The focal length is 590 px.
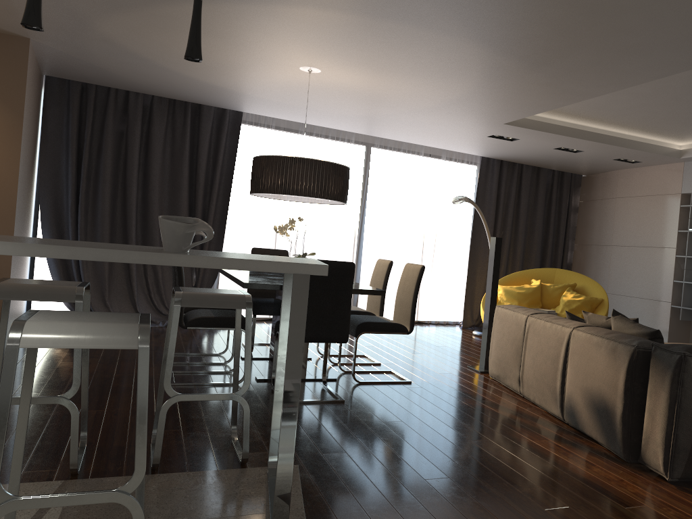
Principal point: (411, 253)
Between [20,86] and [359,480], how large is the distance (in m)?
4.25

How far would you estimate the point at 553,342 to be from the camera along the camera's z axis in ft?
13.7

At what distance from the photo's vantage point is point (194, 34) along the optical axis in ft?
6.49

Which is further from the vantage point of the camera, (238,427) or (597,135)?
(597,135)

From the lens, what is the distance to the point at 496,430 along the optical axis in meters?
3.72

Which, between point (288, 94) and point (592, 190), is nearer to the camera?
point (288, 94)

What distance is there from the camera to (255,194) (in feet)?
16.2

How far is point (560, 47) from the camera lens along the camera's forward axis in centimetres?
393

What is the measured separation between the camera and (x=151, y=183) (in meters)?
6.67

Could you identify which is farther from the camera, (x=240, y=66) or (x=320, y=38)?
(x=240, y=66)

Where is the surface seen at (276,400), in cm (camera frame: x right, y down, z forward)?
(-63, 69, 278)

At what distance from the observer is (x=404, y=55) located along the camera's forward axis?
4373mm

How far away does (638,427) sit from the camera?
3309 mm

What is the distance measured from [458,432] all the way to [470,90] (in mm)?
2950

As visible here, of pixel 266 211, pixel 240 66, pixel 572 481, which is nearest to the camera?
pixel 572 481

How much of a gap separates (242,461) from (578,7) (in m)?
2.94

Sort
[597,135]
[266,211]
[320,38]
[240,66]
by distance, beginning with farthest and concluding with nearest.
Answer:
[266,211] > [597,135] > [240,66] > [320,38]

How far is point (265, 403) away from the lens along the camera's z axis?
3.87 m

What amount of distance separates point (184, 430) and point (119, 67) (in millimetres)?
3726

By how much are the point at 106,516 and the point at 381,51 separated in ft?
11.1

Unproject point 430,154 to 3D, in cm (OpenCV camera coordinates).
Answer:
(29, -145, 868)

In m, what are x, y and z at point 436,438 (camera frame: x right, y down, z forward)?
(0.14, 1.08, 3.47)

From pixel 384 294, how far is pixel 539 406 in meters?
1.42
